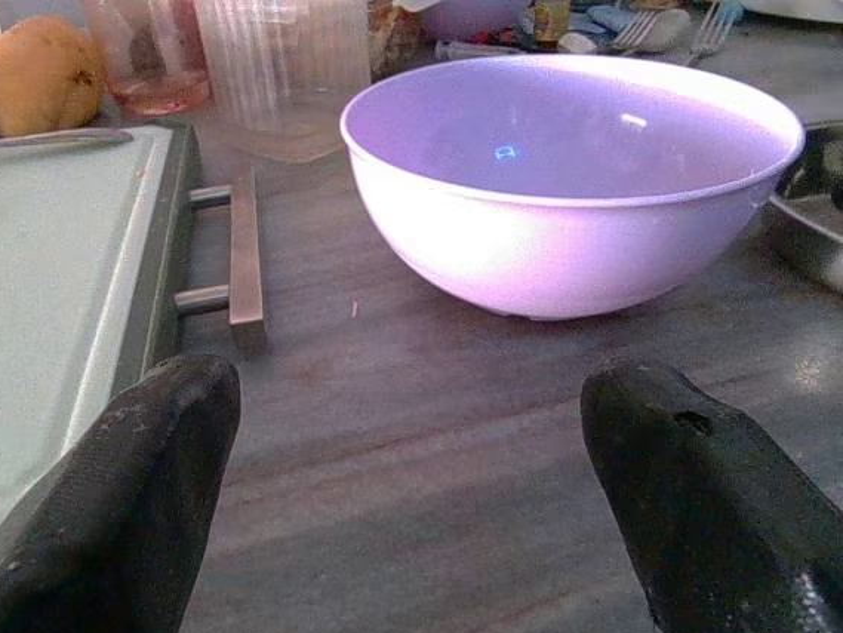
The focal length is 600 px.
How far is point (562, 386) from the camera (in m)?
0.17
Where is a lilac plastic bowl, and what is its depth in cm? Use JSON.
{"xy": [568, 186], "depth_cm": 24.1}
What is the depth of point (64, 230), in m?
0.24
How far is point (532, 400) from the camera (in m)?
0.17
